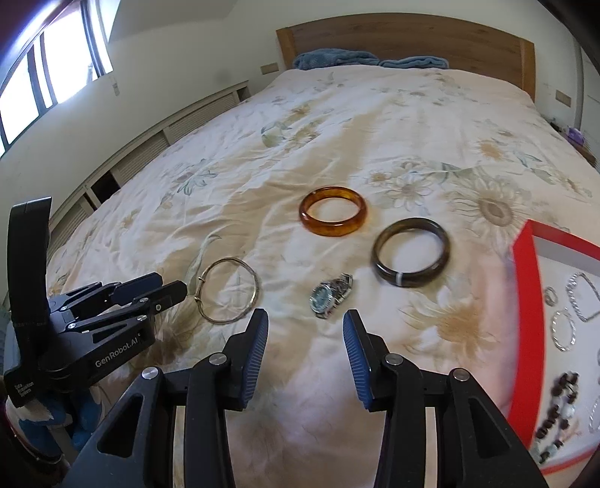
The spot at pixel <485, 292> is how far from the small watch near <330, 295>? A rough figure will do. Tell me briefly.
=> distance from the small watch near <330, 295> to the spot at pixel <485, 292> is roughly 14 cm
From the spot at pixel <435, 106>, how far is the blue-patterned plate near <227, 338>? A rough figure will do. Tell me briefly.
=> The camera can't see the blue-patterned plate from here.
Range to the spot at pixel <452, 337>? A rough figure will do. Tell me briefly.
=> The range from the camera to the spot at pixel <452, 337> is 14 cm.
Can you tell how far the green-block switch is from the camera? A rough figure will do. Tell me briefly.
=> I can't spot any green-block switch.
